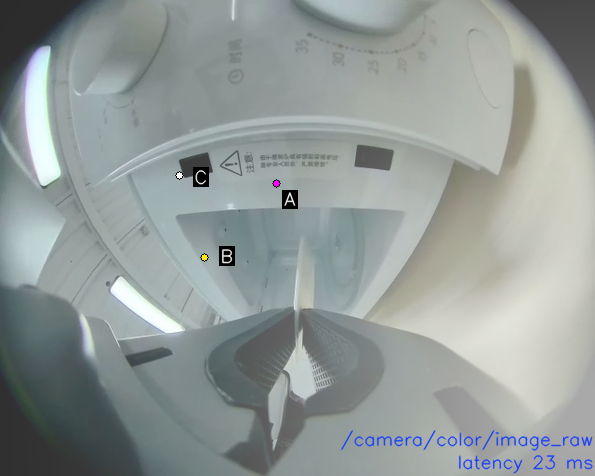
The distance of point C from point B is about 8.8 centimetres.
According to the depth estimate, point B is 12.9 centimetres from the camera.
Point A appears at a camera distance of 8.2 centimetres.
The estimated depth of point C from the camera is 6.9 centimetres.
